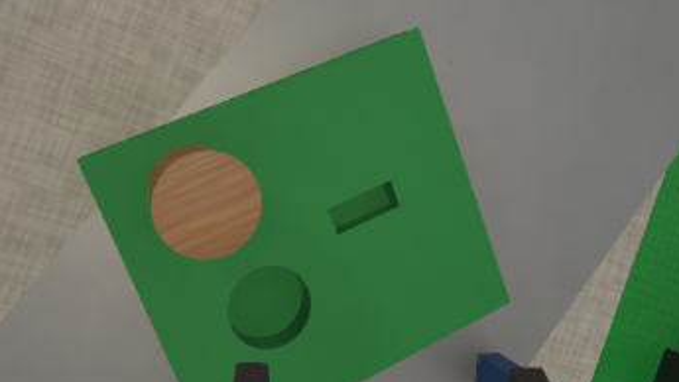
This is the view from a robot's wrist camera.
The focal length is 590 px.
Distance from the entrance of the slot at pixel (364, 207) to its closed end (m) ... 0.012
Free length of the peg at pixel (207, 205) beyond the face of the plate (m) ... 0.058
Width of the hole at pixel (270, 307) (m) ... 0.041
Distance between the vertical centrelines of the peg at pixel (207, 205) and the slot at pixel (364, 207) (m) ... 0.084
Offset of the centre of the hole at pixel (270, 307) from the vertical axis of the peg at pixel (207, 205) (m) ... 0.068
